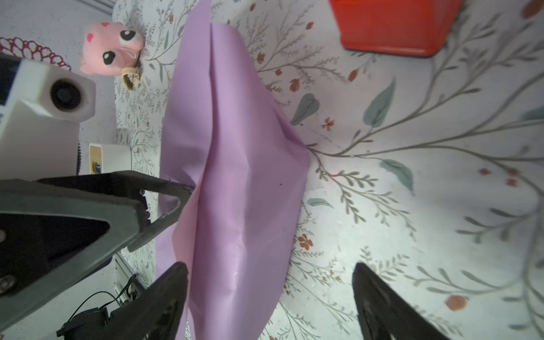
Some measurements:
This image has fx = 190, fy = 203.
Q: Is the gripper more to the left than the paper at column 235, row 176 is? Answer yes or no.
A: no
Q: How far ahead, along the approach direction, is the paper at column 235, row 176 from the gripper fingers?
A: About 37 millimetres along the axis.
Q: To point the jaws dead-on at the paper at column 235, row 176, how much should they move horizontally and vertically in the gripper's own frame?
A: The gripper should go 19 millimetres left and 31 millimetres up.
